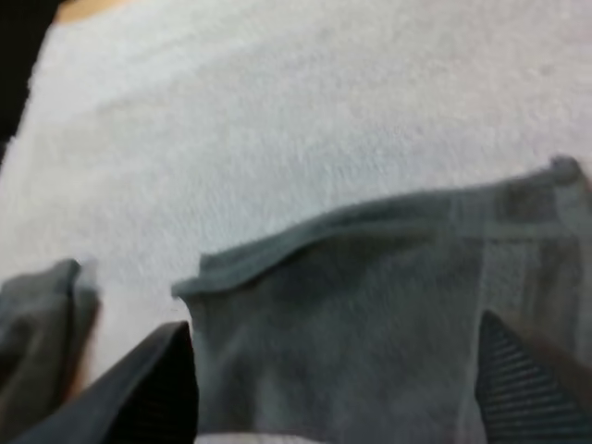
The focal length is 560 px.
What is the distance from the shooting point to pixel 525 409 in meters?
0.11

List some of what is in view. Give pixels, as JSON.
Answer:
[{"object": "towel", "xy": [351, 296]}]
